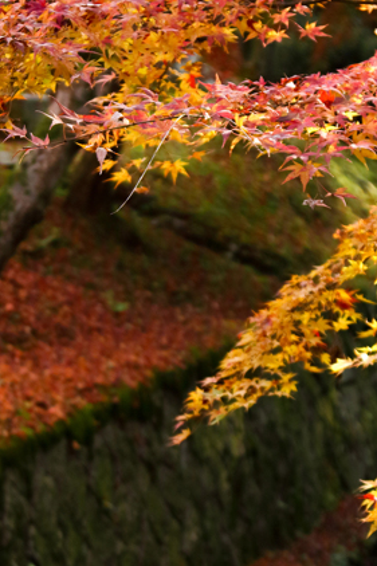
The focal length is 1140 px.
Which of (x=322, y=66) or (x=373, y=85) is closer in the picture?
(x=373, y=85)

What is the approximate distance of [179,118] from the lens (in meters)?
3.39

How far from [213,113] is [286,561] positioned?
9.04 metres

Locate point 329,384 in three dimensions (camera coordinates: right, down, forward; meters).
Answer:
(1.70, 1.23, 13.86)

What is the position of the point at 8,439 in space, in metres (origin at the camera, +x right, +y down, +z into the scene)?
(-1.29, 1.12, 8.17)

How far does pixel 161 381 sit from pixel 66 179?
392 cm

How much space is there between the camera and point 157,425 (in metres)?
10.2

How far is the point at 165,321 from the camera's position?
38.8ft

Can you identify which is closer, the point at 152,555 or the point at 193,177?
the point at 152,555

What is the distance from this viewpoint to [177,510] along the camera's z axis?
10.3 m

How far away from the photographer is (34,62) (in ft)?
11.5

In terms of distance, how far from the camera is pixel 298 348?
437 centimetres

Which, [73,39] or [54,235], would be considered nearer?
[73,39]

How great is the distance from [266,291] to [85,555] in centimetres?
553

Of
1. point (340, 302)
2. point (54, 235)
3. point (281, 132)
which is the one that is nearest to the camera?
point (281, 132)

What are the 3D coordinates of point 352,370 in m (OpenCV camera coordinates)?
(2.15, 1.15, 15.04)

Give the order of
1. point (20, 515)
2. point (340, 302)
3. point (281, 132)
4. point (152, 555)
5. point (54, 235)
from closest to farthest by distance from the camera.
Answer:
1. point (281, 132)
2. point (340, 302)
3. point (20, 515)
4. point (152, 555)
5. point (54, 235)

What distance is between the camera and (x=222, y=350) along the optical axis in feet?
38.5

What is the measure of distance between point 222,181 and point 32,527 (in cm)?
803

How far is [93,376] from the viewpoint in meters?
9.81

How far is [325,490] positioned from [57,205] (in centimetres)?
451

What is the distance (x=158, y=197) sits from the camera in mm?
14551

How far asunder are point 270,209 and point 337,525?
4.39 meters
